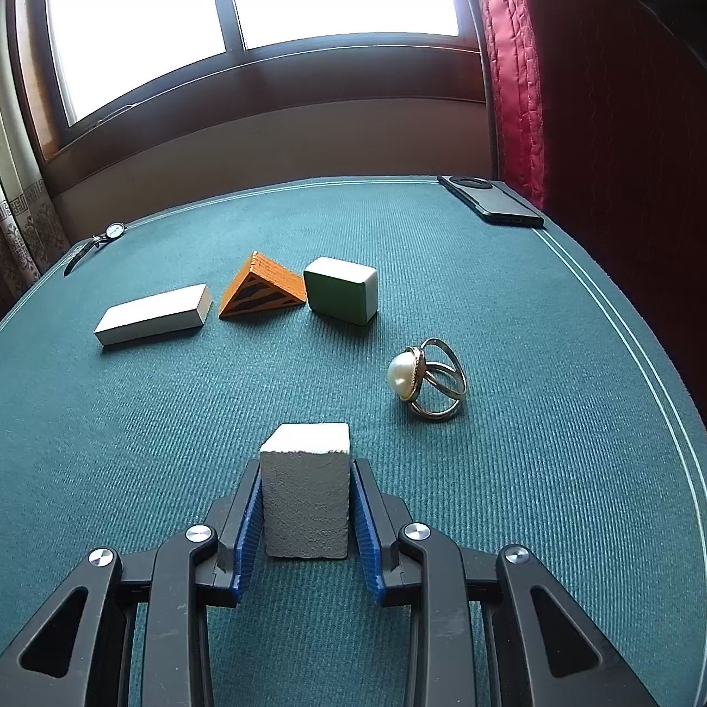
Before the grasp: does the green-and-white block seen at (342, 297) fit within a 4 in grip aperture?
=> yes
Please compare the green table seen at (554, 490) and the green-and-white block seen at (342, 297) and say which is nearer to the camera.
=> green table
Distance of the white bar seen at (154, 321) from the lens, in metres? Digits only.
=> 0.209
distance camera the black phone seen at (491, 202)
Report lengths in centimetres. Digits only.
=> 29.6
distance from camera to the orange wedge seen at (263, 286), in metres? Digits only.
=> 0.201
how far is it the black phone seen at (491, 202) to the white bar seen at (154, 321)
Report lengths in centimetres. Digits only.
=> 35.9
